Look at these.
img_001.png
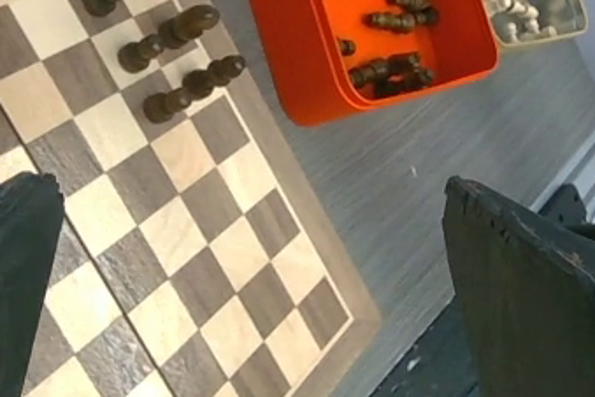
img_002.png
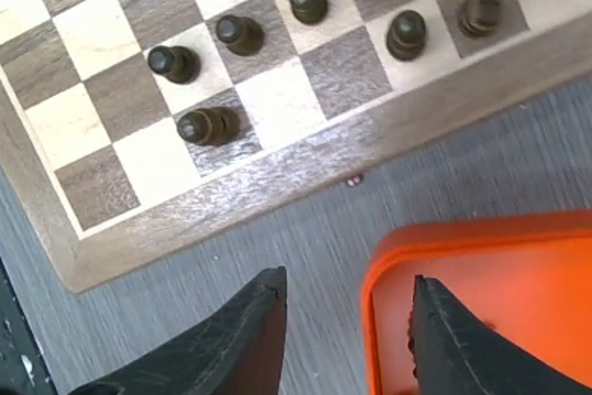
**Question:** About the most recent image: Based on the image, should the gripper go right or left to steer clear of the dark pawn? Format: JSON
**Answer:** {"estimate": "right"}

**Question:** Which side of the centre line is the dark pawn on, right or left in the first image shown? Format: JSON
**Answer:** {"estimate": "left"}

